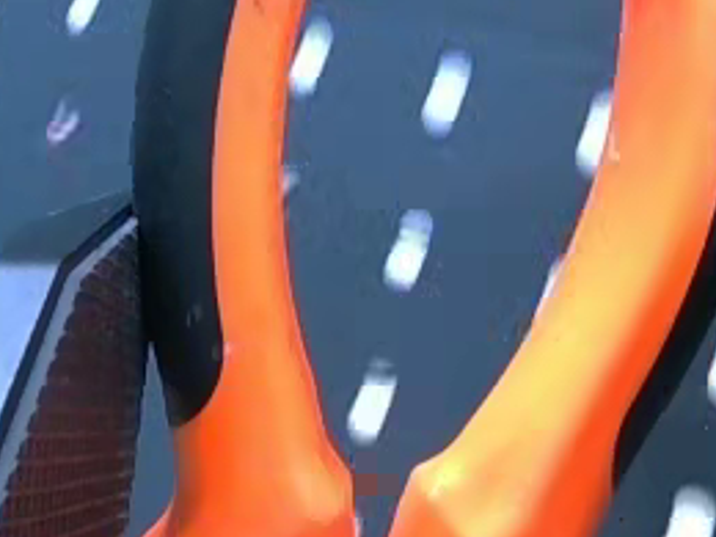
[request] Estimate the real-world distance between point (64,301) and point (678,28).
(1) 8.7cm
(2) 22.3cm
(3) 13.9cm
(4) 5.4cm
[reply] 4
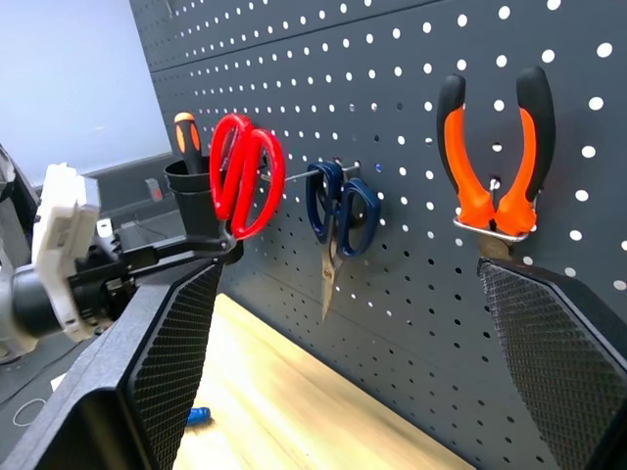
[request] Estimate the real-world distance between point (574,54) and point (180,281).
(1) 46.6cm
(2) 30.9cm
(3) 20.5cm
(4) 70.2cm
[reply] 3
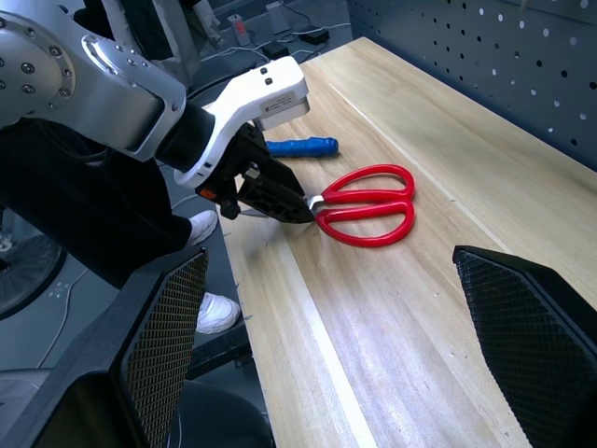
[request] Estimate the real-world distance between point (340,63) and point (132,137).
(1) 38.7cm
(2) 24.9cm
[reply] 1
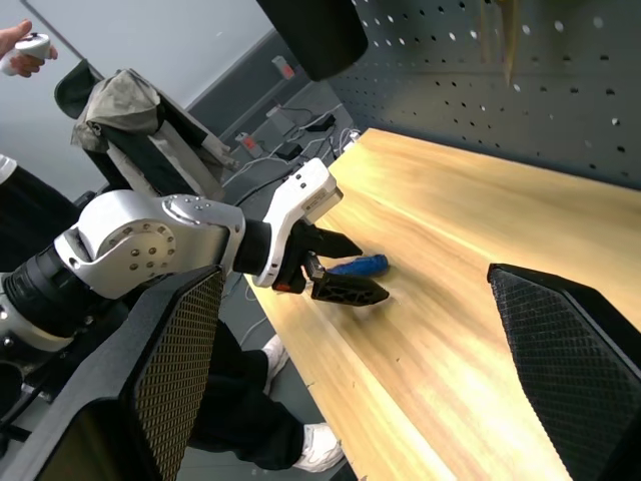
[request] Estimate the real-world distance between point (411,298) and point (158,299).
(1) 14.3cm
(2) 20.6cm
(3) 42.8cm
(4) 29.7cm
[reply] 4
